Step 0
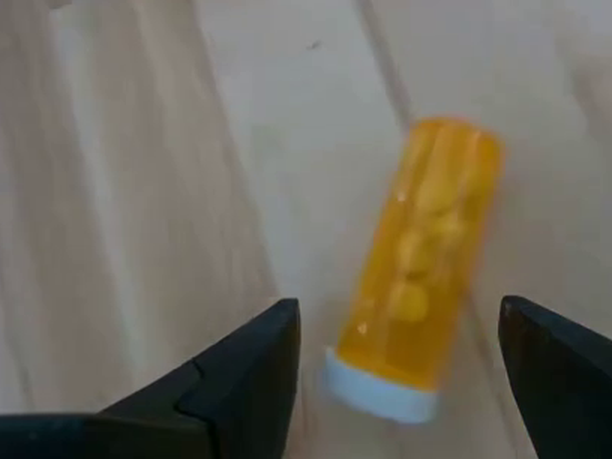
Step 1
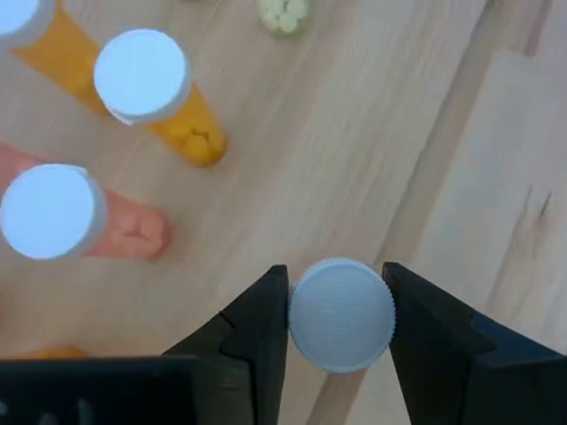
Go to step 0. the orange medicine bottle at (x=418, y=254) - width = 0.024 m
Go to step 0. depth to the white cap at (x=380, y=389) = 0.105 m
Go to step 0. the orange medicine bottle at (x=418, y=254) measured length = 0.070 m
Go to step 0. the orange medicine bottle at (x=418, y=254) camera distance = 0.110 m
